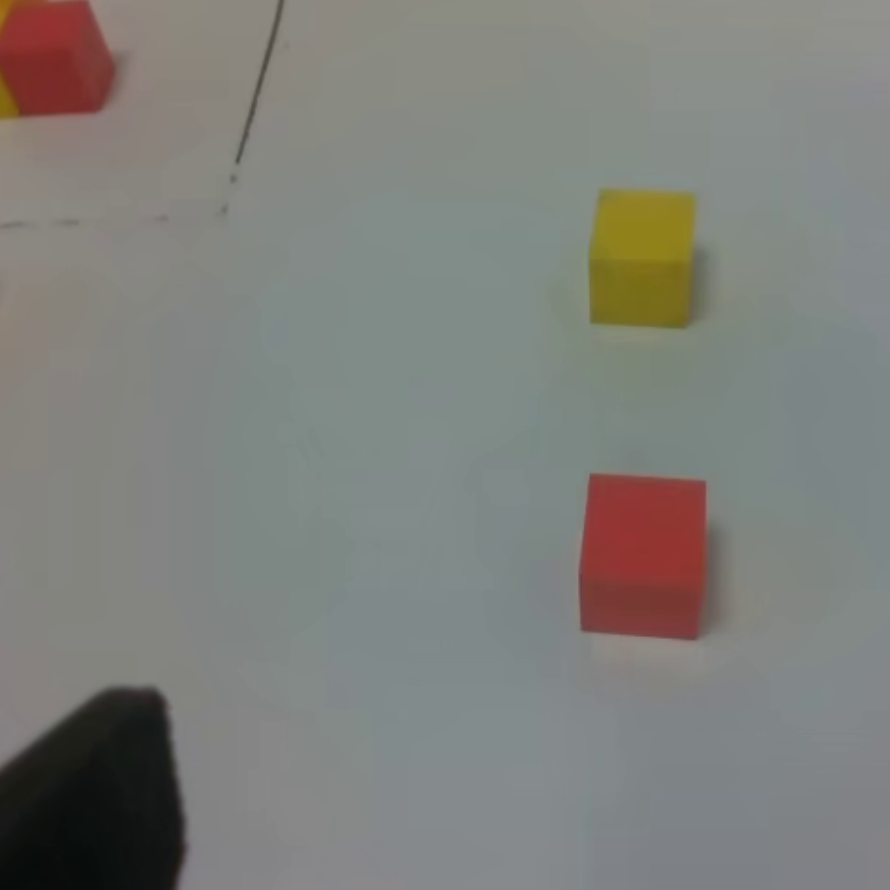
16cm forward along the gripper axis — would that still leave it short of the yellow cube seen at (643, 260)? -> Yep
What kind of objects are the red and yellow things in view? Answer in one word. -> Cubes
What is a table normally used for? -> A table is normally used for putting things on.
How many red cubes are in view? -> There are two red cubes in view.
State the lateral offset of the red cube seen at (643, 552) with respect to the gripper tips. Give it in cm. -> 4.0cm to the right
